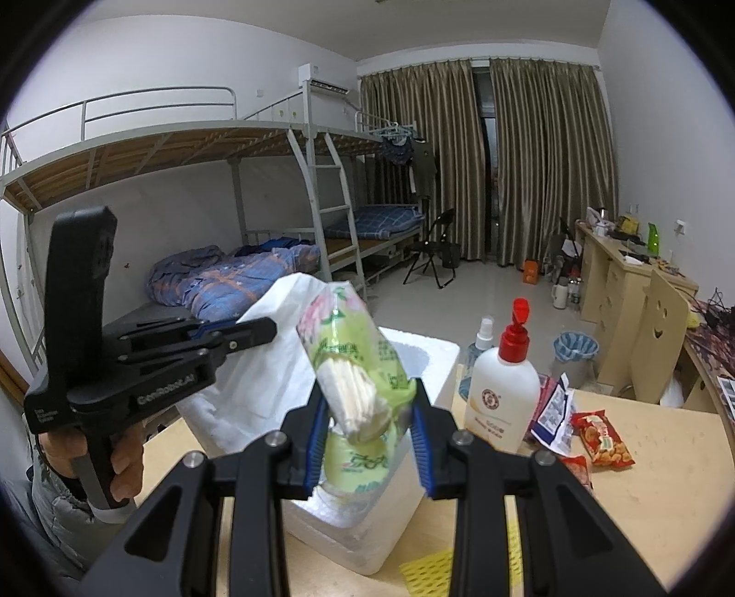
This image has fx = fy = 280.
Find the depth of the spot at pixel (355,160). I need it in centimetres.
Maybe 347 centimetres.

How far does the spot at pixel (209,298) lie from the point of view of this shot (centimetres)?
It's about 119 centimetres away.

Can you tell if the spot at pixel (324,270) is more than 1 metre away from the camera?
Yes.

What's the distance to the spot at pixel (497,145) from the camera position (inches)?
Depth: 103 inches.

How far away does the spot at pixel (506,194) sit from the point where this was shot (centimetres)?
Its depth is about 282 centimetres.

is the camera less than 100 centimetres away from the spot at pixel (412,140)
No.

